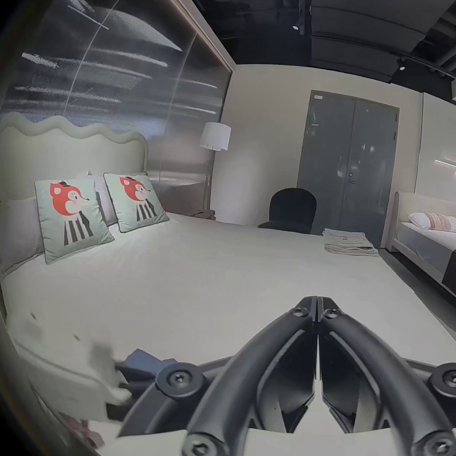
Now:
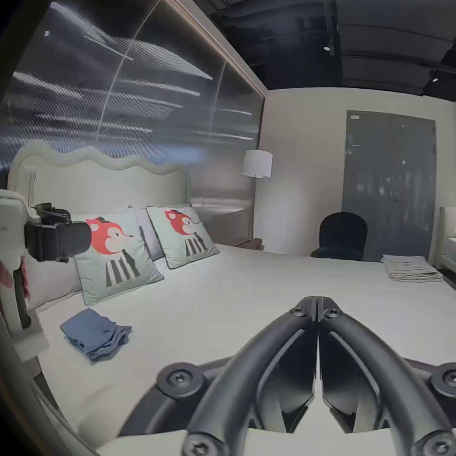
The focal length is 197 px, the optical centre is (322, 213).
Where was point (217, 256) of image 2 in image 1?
[167, 223]
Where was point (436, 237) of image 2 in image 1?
[389, 220]
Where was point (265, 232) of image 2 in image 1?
[219, 205]
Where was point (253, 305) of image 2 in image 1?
[186, 262]
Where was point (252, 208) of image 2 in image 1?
[209, 182]
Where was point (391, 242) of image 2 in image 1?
[343, 221]
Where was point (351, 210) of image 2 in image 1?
[303, 186]
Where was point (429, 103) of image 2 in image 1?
[395, 91]
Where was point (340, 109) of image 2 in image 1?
[305, 88]
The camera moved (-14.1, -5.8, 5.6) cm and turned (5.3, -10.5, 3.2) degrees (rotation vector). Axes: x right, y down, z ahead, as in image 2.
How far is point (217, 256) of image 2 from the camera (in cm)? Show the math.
Same point in image 1: (167, 223)
Lens distortion: too large to triangulate
Depth ≈ 113.3 cm
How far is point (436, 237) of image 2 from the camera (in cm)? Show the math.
Same point in image 1: (389, 220)
Lens distortion: too large to triangulate
Depth ≈ 271.5 cm
